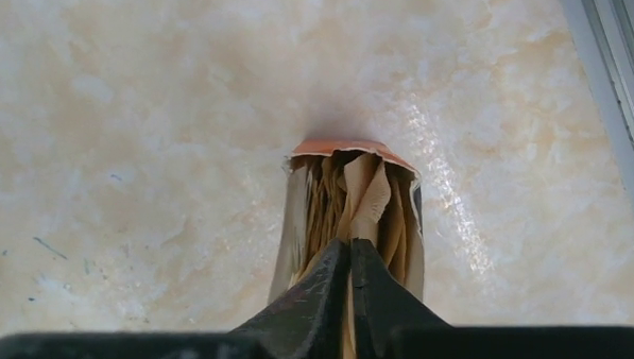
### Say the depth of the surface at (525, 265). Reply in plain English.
Seen from the camera, the surface at (525, 265) lies at a depth of 310 mm.

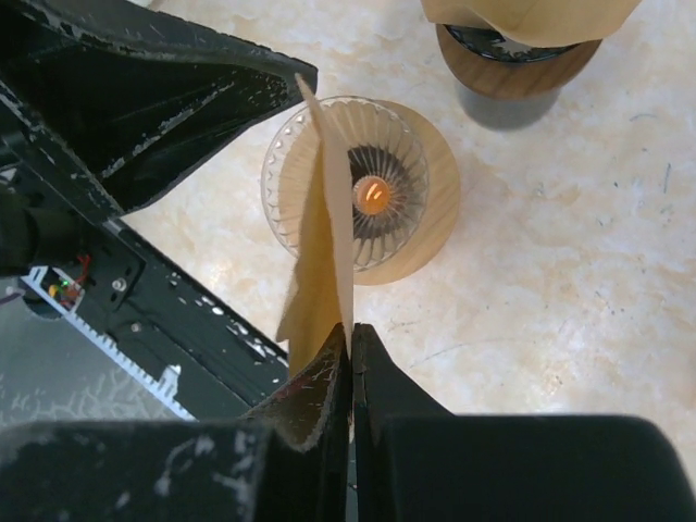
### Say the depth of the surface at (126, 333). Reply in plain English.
Seen from the camera, the surface at (126, 333) lies at a depth of 528 mm.

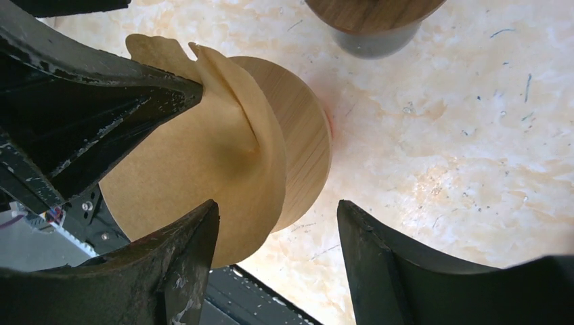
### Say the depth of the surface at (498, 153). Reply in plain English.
Seen from the camera, the surface at (498, 153) lies at a depth of 277 mm.

